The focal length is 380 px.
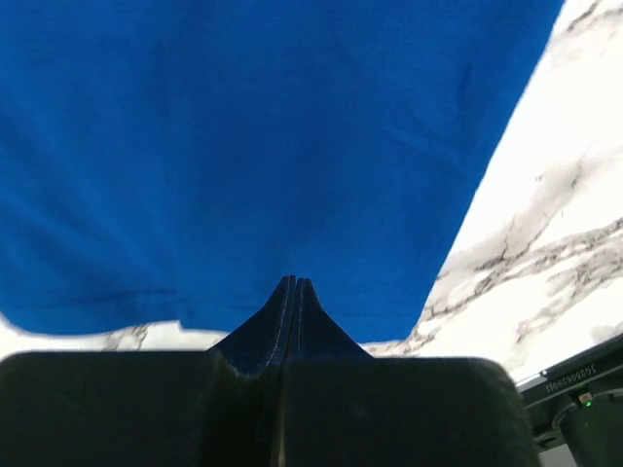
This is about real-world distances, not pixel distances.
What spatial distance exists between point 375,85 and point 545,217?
3.76 inches

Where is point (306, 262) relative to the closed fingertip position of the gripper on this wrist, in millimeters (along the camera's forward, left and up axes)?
(25, -3, 8)

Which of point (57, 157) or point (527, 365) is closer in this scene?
point (57, 157)

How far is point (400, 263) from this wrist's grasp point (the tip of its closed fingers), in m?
0.054

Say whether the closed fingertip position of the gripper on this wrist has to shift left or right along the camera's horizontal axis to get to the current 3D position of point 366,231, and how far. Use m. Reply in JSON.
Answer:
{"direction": "right", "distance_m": 0.029}

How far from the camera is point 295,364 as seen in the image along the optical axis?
33mm

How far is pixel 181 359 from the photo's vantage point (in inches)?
1.32

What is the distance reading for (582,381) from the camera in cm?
23.4

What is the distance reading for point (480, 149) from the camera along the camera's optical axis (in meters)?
0.141

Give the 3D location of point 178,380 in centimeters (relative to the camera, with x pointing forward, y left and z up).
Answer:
(3.2, 1.2, -1.2)

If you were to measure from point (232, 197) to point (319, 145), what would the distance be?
0.042 m

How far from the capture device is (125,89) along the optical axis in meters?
0.130

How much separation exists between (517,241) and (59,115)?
0.192 meters

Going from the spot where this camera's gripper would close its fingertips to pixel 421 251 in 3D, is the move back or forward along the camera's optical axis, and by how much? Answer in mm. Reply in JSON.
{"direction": "forward", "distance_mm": 23}

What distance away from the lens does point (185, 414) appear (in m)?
0.033

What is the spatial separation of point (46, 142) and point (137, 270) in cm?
6.4

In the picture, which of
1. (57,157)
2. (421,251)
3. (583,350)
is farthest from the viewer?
(583,350)

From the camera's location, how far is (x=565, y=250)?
0.568 ft

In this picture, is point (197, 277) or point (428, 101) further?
point (197, 277)

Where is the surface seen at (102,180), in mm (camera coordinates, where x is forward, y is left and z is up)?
(150, 84, 23)

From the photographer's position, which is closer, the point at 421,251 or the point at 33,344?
the point at 421,251

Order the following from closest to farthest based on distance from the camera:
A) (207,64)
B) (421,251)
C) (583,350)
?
1. (207,64)
2. (421,251)
3. (583,350)

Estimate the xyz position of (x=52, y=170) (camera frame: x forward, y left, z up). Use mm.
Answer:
(148, 103, 26)

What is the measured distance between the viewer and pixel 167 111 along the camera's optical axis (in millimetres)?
134

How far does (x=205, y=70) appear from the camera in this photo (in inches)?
4.89

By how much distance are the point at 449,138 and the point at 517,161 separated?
1.19 inches

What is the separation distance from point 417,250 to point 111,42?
140 mm
